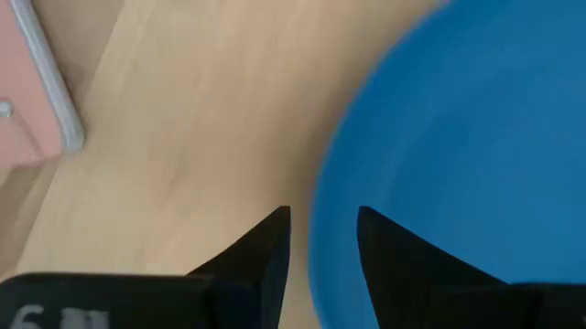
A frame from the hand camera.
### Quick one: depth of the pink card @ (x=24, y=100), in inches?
~4.5 in

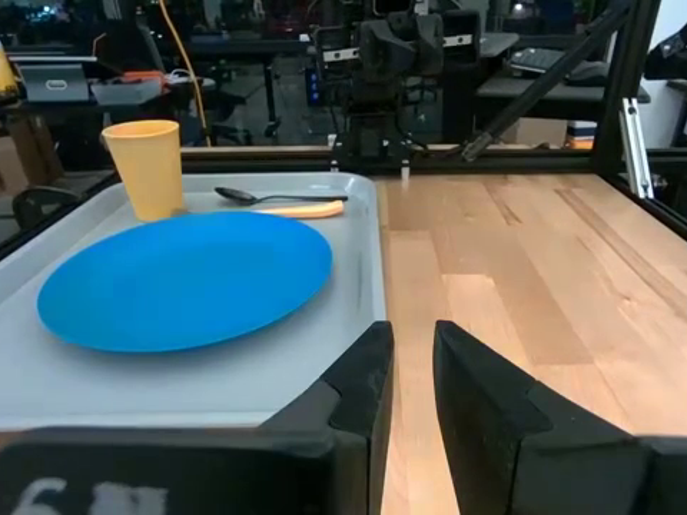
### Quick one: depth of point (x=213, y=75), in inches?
~128.5 in

